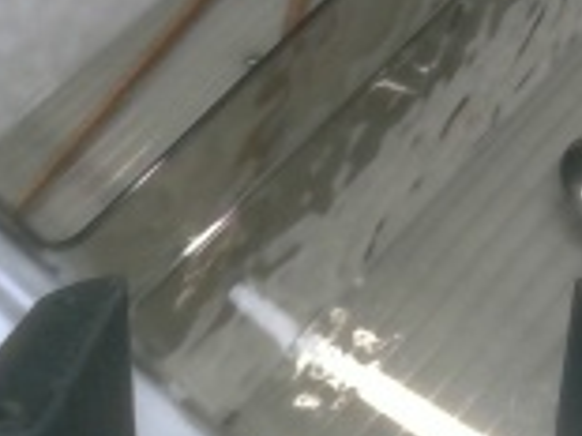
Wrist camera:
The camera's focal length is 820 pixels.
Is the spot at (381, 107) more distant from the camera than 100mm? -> Yep
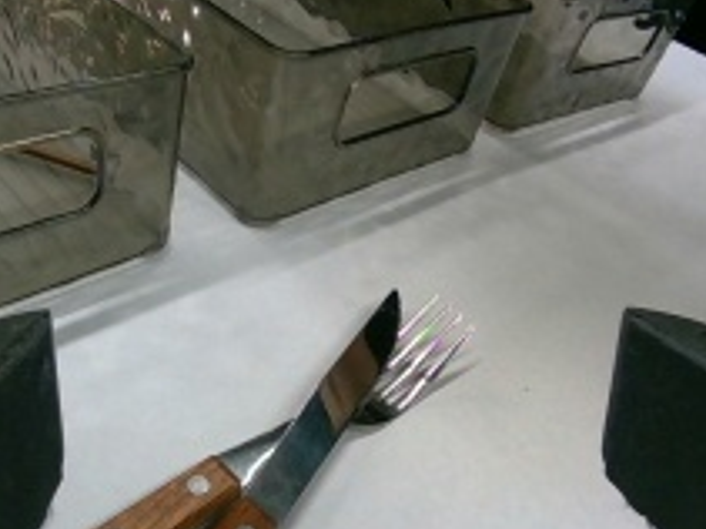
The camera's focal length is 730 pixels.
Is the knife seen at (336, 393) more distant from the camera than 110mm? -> Yep
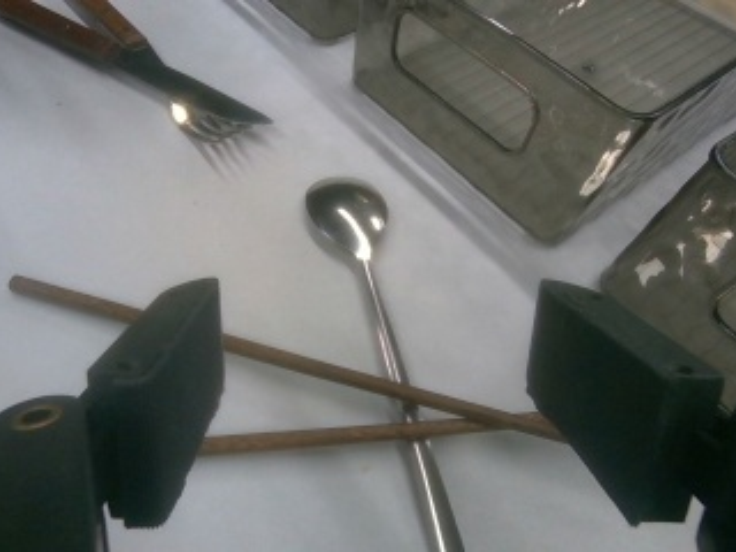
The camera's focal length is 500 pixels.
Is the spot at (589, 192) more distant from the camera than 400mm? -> Nope
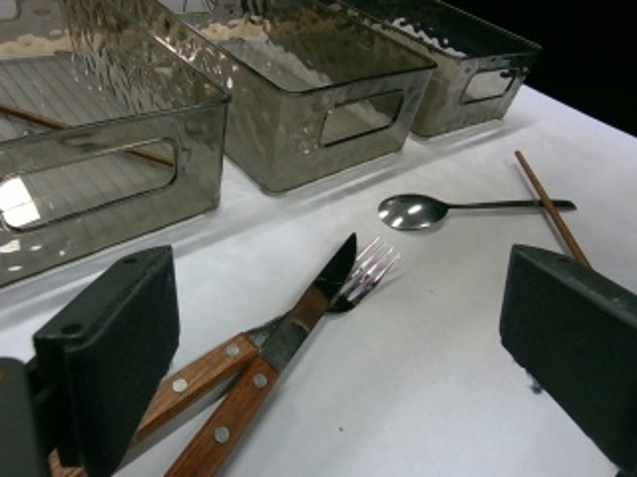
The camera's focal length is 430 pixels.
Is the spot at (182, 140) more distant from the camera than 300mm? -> Nope
